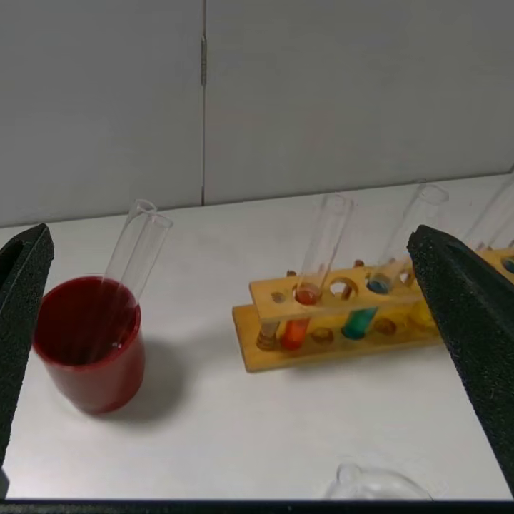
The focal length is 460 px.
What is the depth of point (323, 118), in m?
0.492
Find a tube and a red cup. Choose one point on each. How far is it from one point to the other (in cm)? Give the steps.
Tube: pixel (424, 209), depth ≈ 52.6 cm
Red cup: pixel (98, 384), depth ≈ 34.1 cm
Difference across the image ≈ 36.7 cm
Depth difference = 52.6 - 34.1 = 18.5 cm
Distance = √(difference across the image² + depth difference²) = √(36.7² + 18.5²) = 41.1 cm
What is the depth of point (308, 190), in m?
0.570
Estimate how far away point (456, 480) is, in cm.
35.1
